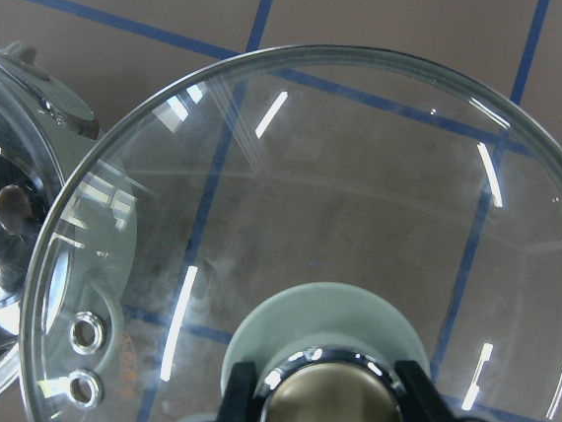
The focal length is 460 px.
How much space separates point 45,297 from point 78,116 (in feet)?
0.491

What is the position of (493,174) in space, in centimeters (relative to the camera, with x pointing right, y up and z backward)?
(9.2, 1.6, -19.5)

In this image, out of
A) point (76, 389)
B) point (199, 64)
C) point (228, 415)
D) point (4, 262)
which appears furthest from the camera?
point (199, 64)

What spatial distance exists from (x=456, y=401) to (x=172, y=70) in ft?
1.141

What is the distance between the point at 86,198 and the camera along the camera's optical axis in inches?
8.13

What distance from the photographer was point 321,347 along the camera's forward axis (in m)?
0.129

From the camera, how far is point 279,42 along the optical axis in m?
0.395

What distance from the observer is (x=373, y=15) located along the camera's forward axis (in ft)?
1.295

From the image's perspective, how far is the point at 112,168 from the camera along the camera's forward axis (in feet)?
0.680

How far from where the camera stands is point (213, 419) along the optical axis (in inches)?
9.05

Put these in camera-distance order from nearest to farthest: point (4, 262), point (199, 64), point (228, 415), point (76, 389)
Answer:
point (228, 415), point (76, 389), point (4, 262), point (199, 64)

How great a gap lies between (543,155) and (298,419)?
13.5 cm

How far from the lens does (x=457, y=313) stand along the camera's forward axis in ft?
1.145

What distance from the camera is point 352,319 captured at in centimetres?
14.2

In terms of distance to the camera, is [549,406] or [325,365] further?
[549,406]

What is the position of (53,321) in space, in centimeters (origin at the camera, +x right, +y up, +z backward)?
(-9.8, -4.8, -19.9)

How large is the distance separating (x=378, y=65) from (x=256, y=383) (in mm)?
126

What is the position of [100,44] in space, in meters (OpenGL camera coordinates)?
(-0.155, 0.142, -0.395)

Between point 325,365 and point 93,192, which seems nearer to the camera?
point 325,365

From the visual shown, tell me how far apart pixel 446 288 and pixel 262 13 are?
0.276m

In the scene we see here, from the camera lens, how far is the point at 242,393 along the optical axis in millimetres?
127
